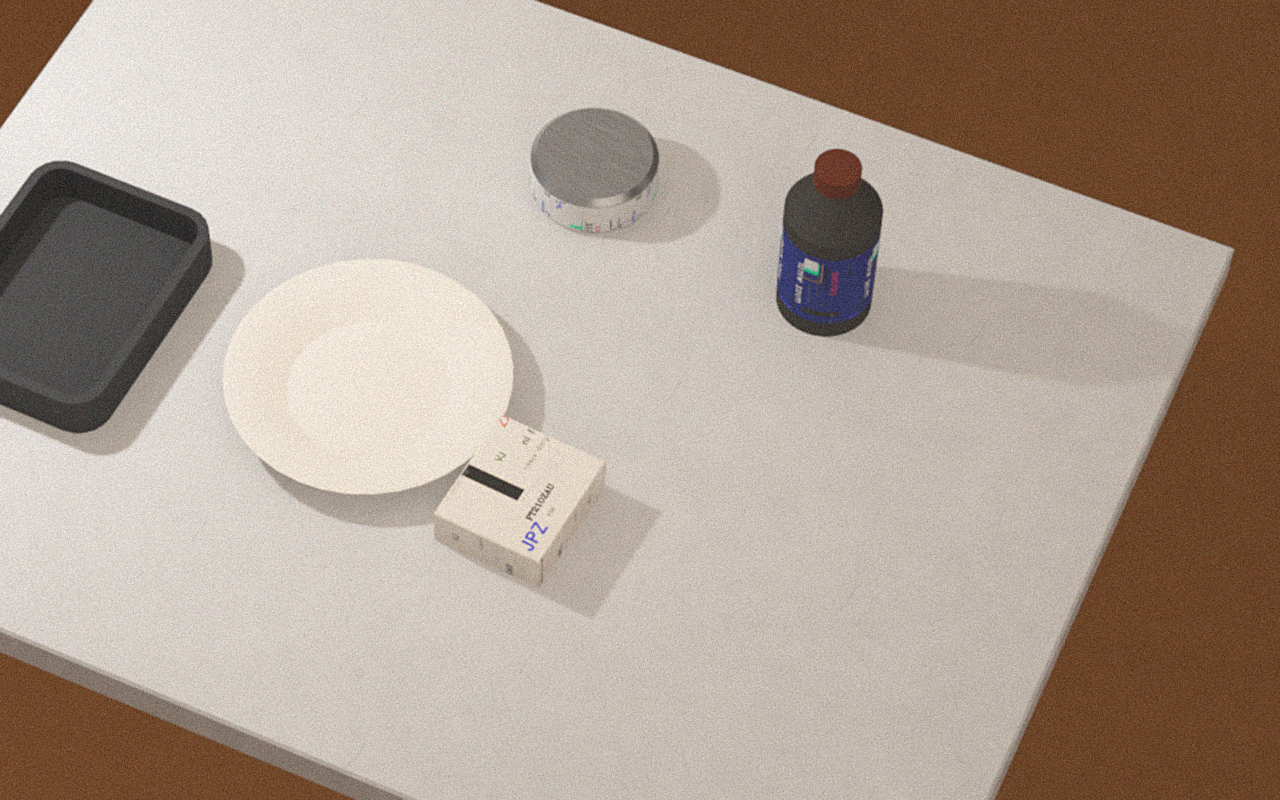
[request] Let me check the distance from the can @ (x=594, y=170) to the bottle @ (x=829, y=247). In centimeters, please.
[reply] 19cm.
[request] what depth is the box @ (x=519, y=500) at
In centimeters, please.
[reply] 217cm.
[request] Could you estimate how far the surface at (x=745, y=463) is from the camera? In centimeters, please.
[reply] 223cm.
